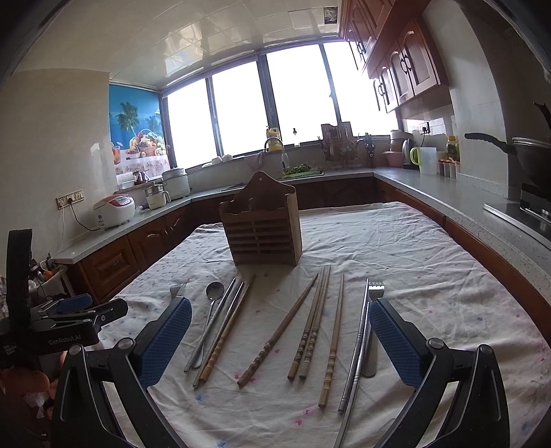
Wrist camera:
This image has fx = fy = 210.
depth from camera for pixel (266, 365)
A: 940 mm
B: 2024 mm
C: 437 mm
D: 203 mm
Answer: D
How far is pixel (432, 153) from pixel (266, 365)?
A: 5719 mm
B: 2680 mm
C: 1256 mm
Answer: C
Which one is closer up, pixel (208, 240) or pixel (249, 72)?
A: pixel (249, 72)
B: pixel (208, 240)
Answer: B
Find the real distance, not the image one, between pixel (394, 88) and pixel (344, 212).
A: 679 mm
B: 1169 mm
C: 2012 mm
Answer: B
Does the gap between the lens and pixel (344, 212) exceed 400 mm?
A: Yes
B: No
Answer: A
